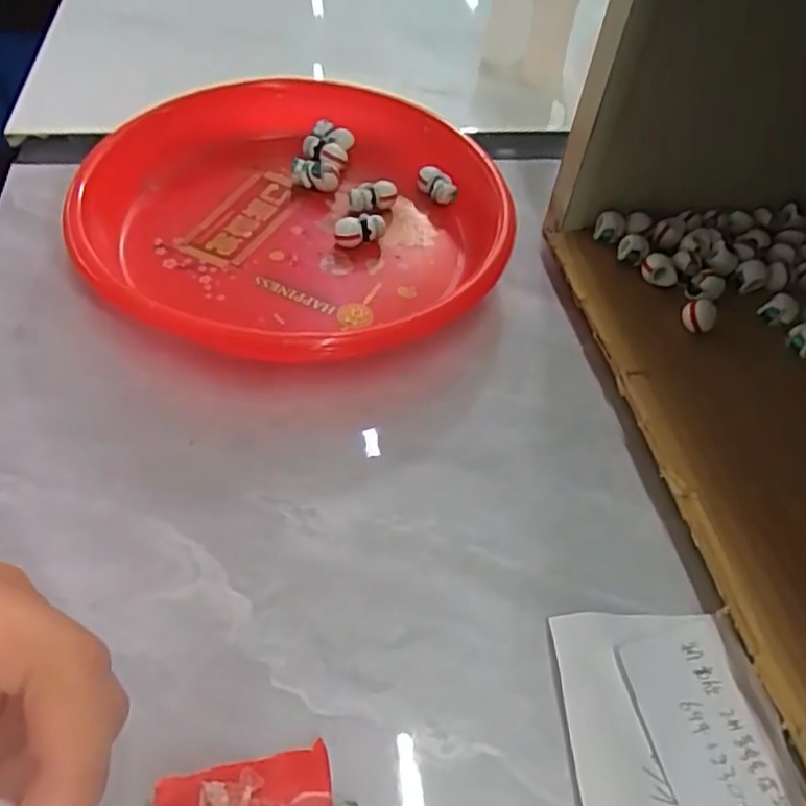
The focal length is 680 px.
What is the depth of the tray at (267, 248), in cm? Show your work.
Edges: (63, 200), (512, 251)
Actual size ≈ 21.4 cm
Size in pixels = √((512 - 63)² + (251 - 200)²) = 452 px
Distance = focal length × actual size / size in pixels = 680 × 21.4 / 452 = 32.2 cm
